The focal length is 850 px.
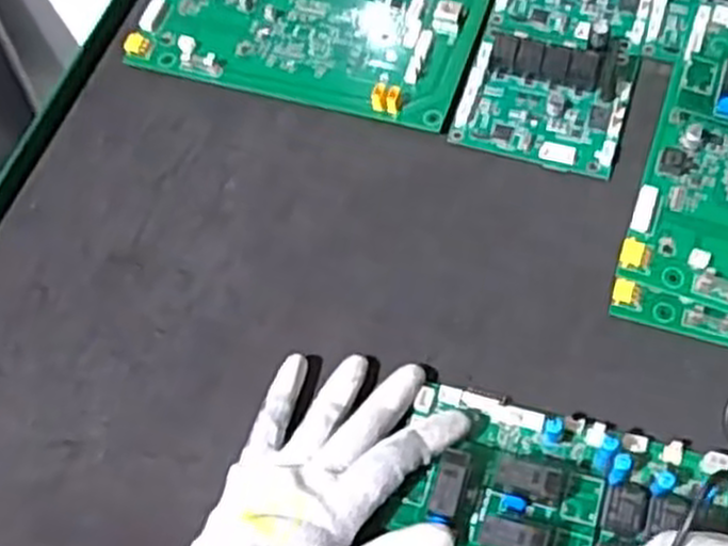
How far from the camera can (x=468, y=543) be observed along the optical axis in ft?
1.235

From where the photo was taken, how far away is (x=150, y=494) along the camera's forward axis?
0.415 meters

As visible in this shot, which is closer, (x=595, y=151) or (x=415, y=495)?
(x=415, y=495)

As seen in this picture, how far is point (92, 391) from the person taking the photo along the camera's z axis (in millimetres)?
447

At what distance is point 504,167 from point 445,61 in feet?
0.258

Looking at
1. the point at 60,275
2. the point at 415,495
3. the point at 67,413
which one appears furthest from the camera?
the point at 60,275

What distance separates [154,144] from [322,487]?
0.816 feet

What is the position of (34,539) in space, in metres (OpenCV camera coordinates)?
(-0.153, 0.126, 0.416)

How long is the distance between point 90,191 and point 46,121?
0.194 feet

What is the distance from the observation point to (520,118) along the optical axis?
485mm

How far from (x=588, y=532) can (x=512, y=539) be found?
0.041 m

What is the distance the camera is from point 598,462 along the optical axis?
0.388 metres

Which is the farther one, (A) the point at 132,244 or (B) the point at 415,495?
(A) the point at 132,244

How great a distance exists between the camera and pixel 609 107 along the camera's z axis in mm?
478

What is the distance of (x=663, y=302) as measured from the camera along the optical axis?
1.382ft

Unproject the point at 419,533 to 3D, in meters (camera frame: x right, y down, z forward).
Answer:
(0.024, 0.111, 0.359)

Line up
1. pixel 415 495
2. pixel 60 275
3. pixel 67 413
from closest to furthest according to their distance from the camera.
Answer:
pixel 415 495 → pixel 67 413 → pixel 60 275

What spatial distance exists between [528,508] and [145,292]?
0.233 meters

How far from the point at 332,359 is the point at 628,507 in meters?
0.162

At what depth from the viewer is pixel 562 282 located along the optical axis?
1.487ft

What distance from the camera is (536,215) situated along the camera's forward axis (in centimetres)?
46.7

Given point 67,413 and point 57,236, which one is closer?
point 67,413

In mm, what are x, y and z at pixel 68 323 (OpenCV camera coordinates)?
(-154, 27, 467)
